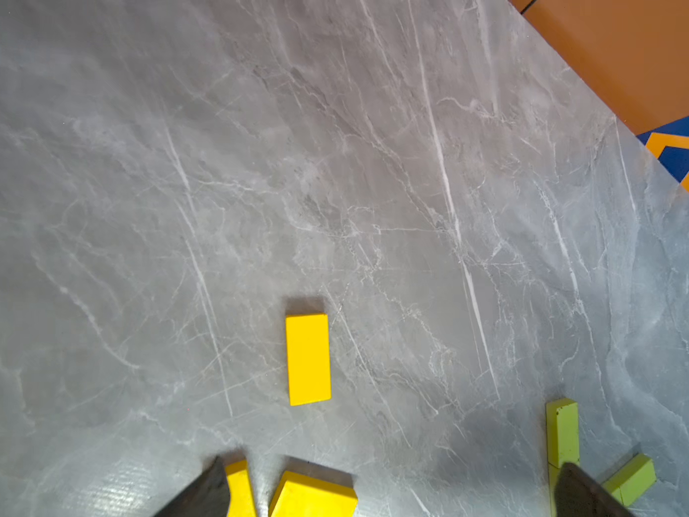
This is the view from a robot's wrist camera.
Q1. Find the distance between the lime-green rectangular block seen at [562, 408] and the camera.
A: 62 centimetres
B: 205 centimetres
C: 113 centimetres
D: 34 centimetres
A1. D

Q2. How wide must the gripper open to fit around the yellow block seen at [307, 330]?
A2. 3 centimetres

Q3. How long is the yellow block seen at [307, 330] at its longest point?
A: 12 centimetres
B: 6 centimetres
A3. B

